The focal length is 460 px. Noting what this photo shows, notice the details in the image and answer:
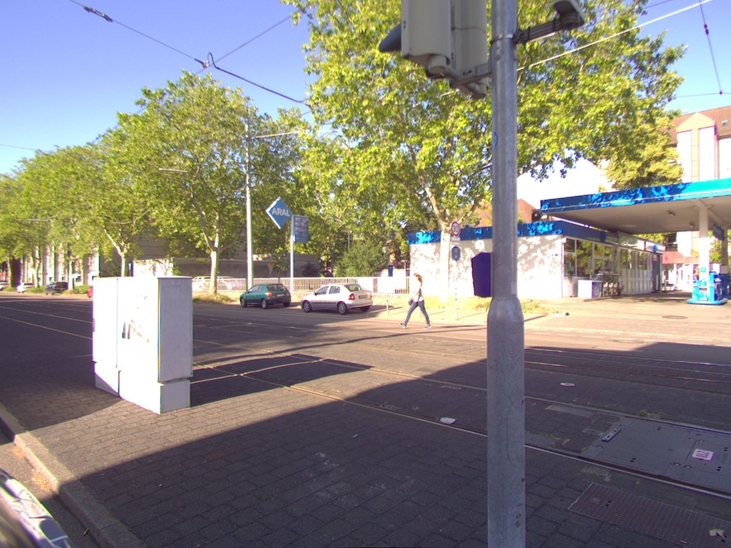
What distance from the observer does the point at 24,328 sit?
14.7 metres

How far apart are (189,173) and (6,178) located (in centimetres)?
5048

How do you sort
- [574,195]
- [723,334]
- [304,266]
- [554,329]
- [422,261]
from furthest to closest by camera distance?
1. [304,266]
2. [422,261]
3. [574,195]
4. [554,329]
5. [723,334]

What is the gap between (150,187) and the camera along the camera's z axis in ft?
102

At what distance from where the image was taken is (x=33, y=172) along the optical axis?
52.2 m

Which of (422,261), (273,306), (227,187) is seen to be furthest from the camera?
(227,187)

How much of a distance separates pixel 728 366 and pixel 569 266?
1740 cm

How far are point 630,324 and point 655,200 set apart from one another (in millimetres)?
7908

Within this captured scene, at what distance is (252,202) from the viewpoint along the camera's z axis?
121 feet

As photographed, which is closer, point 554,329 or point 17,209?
point 554,329

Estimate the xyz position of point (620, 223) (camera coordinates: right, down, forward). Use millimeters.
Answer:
(15455, -3001, 26966)

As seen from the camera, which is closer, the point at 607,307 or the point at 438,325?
the point at 438,325

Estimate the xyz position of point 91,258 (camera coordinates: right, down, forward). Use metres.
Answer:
(-32.12, -1.78, 54.93)

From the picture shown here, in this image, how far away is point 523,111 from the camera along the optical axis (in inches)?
75.7

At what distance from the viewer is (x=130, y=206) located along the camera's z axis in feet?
117

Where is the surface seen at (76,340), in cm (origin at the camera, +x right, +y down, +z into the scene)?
(-688, 155, 1116)

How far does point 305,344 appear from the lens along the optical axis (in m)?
9.68

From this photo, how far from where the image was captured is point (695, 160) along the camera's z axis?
48.0 metres

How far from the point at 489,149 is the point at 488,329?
13.1 metres

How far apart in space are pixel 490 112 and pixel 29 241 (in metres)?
74.2

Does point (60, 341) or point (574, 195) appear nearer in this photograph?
point (60, 341)

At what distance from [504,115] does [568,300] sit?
2160cm

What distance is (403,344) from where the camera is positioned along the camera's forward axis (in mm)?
9594
